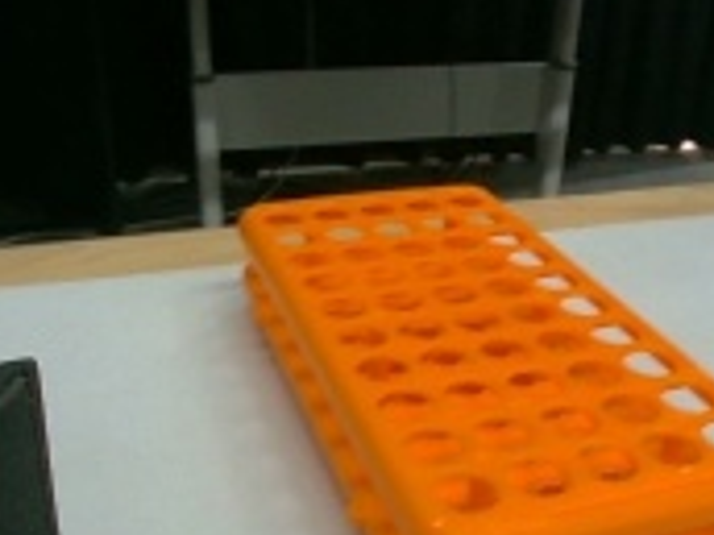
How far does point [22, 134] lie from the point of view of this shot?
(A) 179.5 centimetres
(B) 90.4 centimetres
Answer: A
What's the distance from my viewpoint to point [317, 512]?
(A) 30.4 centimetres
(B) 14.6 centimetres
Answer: A
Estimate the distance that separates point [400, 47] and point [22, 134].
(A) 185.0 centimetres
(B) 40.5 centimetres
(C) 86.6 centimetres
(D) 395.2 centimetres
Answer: C
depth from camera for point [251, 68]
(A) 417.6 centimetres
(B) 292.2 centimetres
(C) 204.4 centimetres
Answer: C
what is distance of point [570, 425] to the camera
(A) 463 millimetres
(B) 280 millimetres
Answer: B
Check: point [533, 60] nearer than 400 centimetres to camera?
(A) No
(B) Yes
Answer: B
